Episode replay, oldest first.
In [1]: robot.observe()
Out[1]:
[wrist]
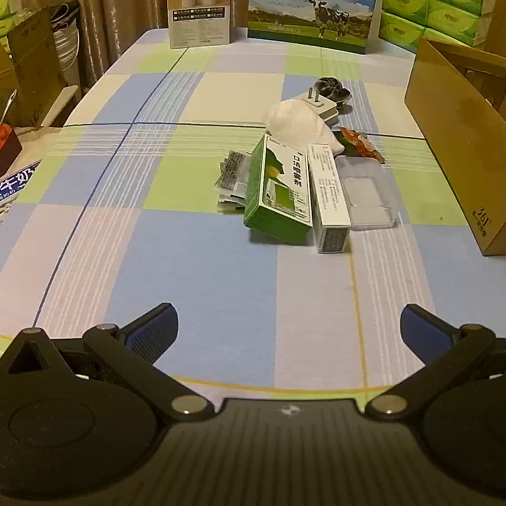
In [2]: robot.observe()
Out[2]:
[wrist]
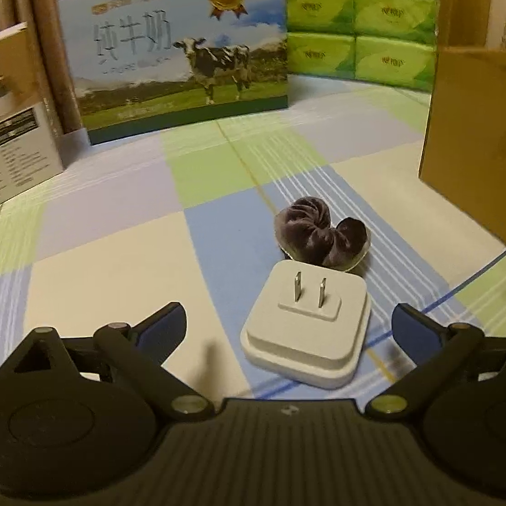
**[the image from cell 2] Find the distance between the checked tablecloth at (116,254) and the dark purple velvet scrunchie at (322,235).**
158 mm

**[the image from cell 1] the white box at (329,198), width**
30 mm

